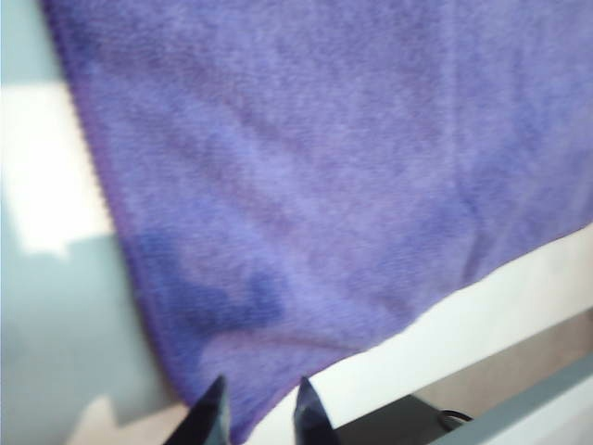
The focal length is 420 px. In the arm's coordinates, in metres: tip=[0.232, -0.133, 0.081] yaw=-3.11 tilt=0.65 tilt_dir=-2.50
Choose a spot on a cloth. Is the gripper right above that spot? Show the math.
Cloth: at (325, 185)
Going straight down, the gripper lands at: (190, 315)
Offset right in the picture ≈ 0.051 m
Offset up in the picture ≈ 0.043 m
Picture right, in the arm's axes = (cos(yaw), sin(yaw)) = (cos(-3.11), sin(-3.11)) = (-1.000, -0.032)
Picture up, in the arm's axes = (-sin(yaw), cos(yaw)) = (0.032, -1.000)
Move = offset right × picture right + offset up × picture up = 0.051 × (-1.000, -0.032) + 0.043 × (0.032, -1.000) = (-0.050, -0.045) m
Target = tip + move = (0.232, -0.133) + (-0.050, -0.045) = (0.182, -0.178) m
Distance to move = √((-0.050)² + (-0.045)²) = 0.067 m
Lined up (within 0.02 m)? 0.067 ≥ 0.02, so no
